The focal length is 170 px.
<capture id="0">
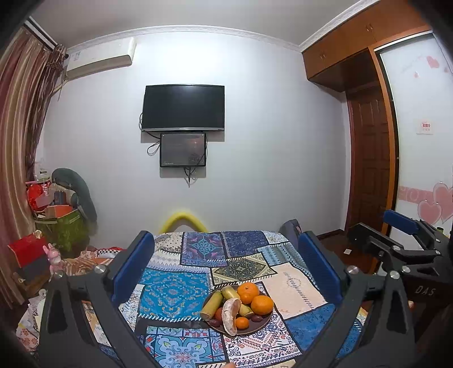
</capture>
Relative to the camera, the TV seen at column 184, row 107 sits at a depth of 1.4 metres.
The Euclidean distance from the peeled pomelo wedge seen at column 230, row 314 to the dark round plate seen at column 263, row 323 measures 0.1 metres.
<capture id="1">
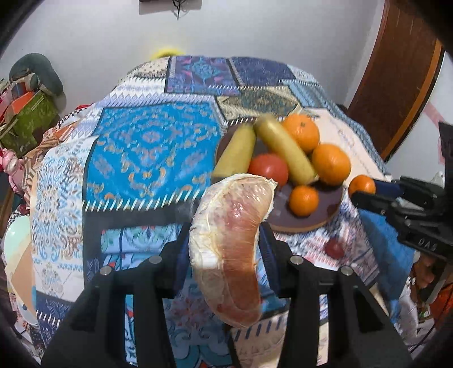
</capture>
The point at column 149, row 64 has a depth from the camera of 0.4 metres.
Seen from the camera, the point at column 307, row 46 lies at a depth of 1.1 metres.
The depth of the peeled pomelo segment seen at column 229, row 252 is 0.1 metres.
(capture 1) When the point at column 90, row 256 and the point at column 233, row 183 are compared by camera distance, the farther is the point at column 90, row 256.
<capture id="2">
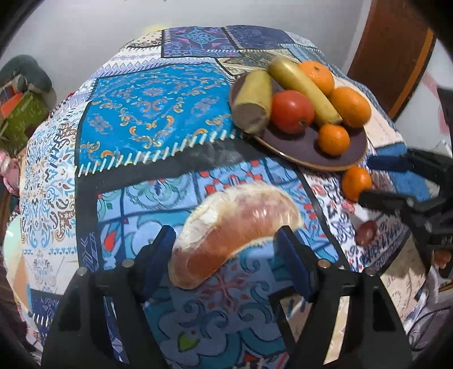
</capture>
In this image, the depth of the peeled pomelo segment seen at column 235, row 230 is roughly 0.1 metres.
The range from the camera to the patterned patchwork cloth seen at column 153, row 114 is 0.2 metres.
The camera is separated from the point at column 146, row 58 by 0.3 metres.
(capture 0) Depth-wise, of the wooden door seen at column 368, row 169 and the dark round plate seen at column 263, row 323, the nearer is the dark round plate.
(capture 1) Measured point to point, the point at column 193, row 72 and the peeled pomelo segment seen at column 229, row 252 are 0.5 metres apart.
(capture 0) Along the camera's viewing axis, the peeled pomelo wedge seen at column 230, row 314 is 0.3 metres out.
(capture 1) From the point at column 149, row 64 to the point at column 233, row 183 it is 0.5 metres.
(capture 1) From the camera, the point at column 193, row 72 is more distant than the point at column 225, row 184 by 0.3 metres.
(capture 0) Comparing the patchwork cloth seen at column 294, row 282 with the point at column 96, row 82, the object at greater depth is the point at column 96, row 82.
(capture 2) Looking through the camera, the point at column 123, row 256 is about 0.1 metres away.
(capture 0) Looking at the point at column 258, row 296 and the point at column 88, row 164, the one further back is the point at column 88, row 164.
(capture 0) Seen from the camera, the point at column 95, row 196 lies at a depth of 1.3 metres.
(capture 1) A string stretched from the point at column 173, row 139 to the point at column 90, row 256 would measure 0.2 metres.
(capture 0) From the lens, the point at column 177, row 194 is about 1.5 metres away.
